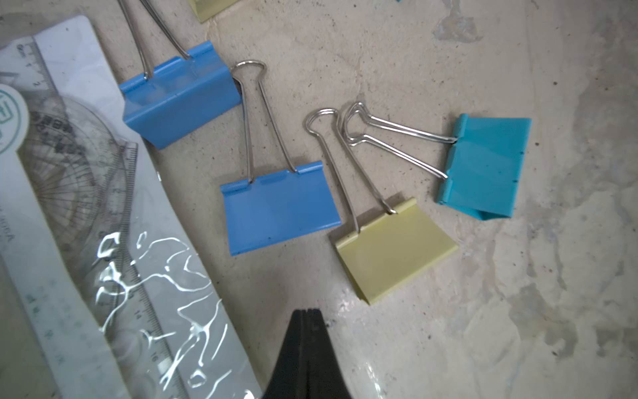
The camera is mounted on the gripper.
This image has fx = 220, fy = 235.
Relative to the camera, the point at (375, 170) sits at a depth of 12.0 cm.
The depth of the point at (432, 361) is 11.6 cm.
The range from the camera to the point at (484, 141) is 11.9 cm.
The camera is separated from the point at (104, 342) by 9.9 cm.
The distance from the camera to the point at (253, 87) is 11.6 cm.
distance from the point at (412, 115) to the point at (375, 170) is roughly 3.7 cm
